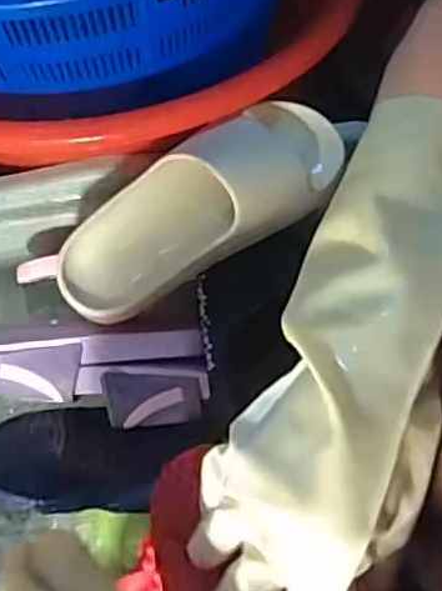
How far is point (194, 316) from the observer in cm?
59.7

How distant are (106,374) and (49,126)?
203 mm

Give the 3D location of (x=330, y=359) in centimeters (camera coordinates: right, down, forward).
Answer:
(5.1, 2.8, 33.9)

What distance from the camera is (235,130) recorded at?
1.819ft

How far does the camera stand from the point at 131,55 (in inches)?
21.19

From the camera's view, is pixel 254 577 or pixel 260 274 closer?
pixel 254 577

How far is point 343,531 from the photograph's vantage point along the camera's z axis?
319mm

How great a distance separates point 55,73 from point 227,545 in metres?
0.366

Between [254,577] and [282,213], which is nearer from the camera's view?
[254,577]

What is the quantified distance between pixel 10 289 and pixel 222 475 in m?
0.408

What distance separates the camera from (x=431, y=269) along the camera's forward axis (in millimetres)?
342

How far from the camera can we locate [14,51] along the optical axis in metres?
0.519

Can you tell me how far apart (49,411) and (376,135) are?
37.0 cm

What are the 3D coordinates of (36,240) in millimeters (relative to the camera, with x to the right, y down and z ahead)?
(-169, -52, 644)

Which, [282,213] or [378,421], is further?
[282,213]

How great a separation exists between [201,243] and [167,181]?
0.055 m

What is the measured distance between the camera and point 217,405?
58.0 cm

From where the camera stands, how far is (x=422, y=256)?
1.133ft

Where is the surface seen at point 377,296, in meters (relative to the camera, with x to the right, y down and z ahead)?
(0.074, -0.001, 0.341)

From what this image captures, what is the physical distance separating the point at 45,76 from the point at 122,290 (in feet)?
0.588

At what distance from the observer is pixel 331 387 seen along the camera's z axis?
0.333 m
